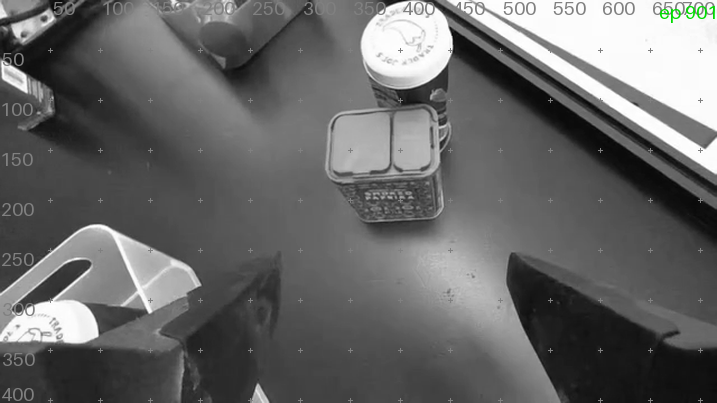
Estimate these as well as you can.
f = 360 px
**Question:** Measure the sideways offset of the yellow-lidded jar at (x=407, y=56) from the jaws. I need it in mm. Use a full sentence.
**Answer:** In the left-right direction, the yellow-lidded jar at (x=407, y=56) is displaced from the claw by 13 millimeters right.

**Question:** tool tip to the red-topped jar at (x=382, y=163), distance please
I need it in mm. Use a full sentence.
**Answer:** The gap from the gripper tips to the red-topped jar at (x=382, y=163) is around 103 millimeters.

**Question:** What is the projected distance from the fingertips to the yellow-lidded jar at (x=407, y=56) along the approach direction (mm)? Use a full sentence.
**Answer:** Along the tool axis, the yellow-lidded jar at (x=407, y=56) sits beyond the tool tip by 112 millimeters.

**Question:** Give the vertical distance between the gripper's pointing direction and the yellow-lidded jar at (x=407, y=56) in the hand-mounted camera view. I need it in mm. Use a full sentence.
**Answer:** To bring the jaws onto the yellow-lidded jar at (x=407, y=56) vertically in the wrist view, the gripper should travel 61 millimeters up.

